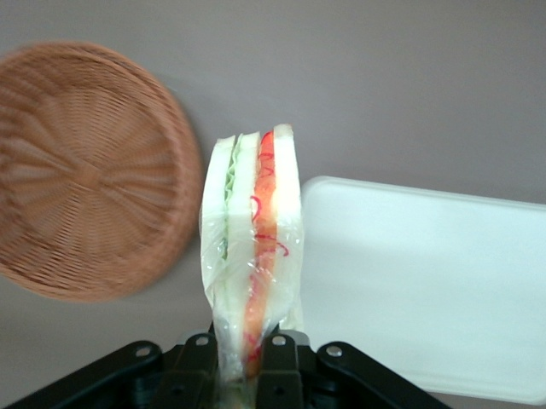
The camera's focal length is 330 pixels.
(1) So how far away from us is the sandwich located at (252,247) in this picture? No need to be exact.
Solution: About 15 centimeters.
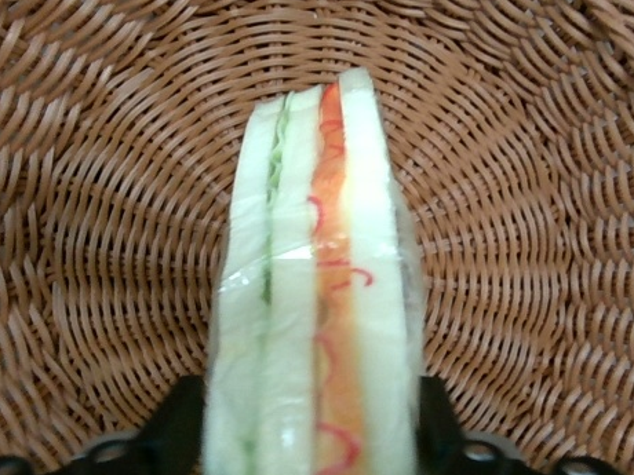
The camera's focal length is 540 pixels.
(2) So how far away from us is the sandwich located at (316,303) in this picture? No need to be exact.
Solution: About 14 centimeters.
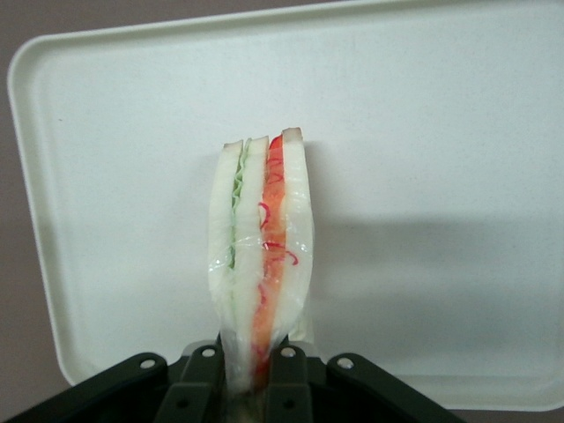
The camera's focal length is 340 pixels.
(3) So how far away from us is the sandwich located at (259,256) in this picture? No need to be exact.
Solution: About 14 centimeters.
